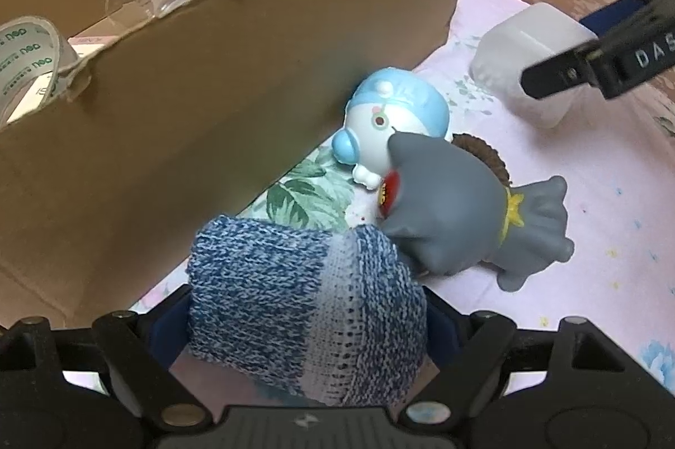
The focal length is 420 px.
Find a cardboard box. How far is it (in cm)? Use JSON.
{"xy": [176, 131], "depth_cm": 11.1}
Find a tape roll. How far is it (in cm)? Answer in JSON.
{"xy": [3, 75], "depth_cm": 17.8}
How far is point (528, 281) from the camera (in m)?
0.161
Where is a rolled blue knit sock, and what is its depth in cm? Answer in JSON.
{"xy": [300, 310], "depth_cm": 11.4}
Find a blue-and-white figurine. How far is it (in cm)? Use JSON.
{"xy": [395, 120], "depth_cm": 16.0}
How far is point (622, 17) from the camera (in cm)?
18.8
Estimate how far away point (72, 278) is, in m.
0.113
